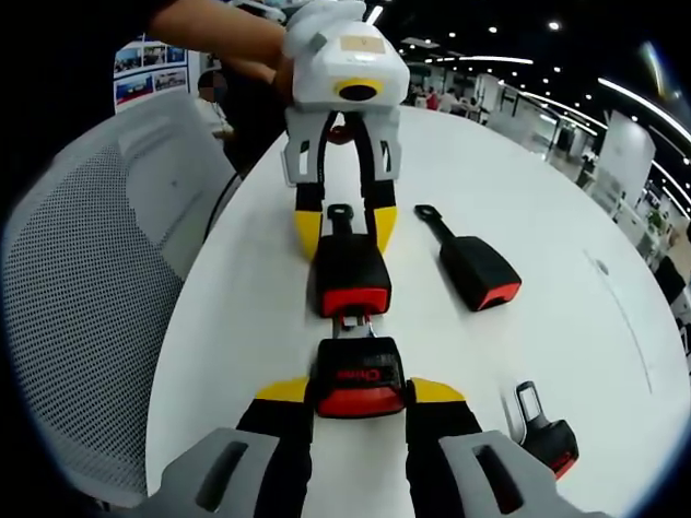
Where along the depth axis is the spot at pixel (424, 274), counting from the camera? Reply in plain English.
In camera coordinates, the spot at pixel (424, 274) has a depth of 7.9in.
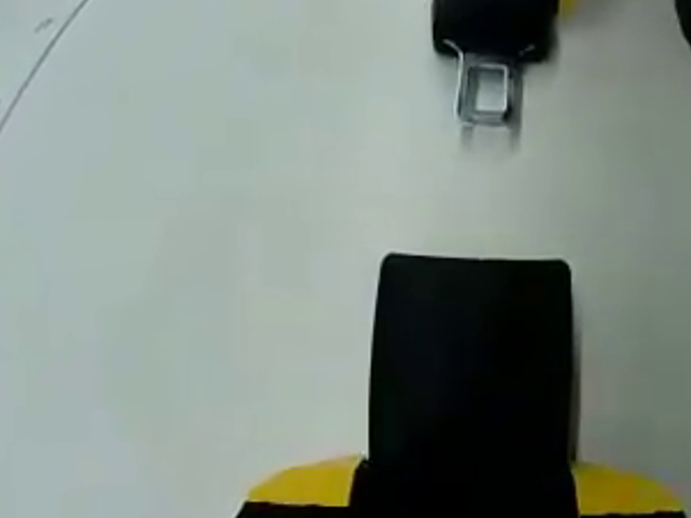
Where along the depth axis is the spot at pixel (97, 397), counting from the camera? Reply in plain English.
In camera coordinates, the spot at pixel (97, 397) has a depth of 6.6in.
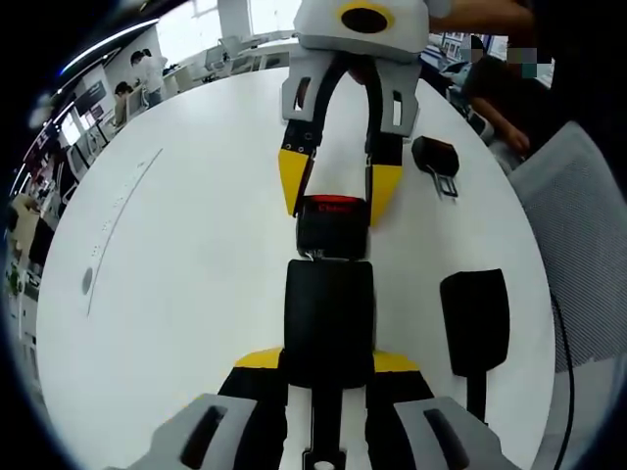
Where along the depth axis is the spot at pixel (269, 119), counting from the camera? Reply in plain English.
In camera coordinates, the spot at pixel (269, 119) has a depth of 9.9in.
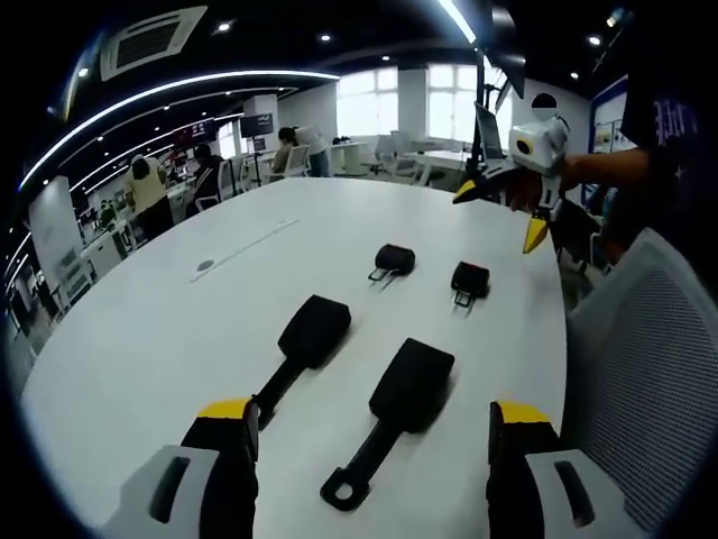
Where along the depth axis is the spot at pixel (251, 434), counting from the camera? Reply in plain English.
In camera coordinates, the spot at pixel (251, 434) has a depth of 3.0in.
